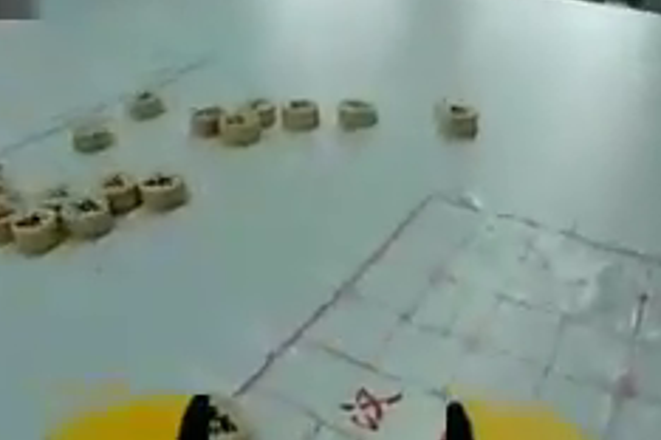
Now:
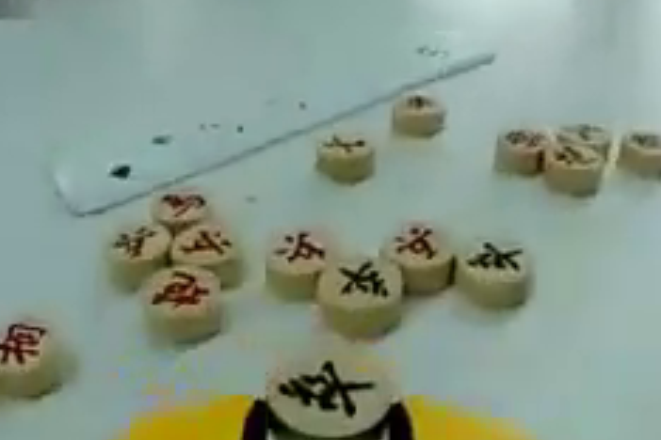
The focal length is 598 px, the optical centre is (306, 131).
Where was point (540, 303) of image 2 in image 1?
[190, 204]
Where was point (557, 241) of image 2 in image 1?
[214, 171]
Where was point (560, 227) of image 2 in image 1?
[220, 163]
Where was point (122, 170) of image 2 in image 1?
out of view
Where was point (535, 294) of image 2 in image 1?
[188, 200]
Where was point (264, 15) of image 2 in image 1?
[60, 40]
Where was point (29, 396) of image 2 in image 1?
out of view
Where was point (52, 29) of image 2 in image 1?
out of view
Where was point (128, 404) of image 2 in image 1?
out of view
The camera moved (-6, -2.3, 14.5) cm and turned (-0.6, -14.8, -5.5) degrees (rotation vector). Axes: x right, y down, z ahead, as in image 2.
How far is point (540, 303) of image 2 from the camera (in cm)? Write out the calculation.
In image 1: (190, 204)
Lens distortion: too large to triangulate
Depth ≈ 18.1 cm
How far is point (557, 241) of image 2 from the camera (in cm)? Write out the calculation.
In image 1: (214, 171)
Lens distortion: too large to triangulate
Depth ≈ 21.1 cm
